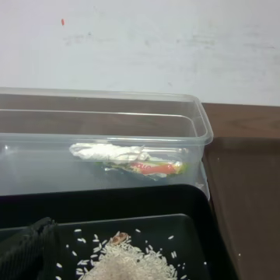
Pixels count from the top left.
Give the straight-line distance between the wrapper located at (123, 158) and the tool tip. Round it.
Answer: I'd put it at 20 cm.
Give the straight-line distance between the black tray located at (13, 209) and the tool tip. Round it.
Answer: I'd put it at 25 cm.
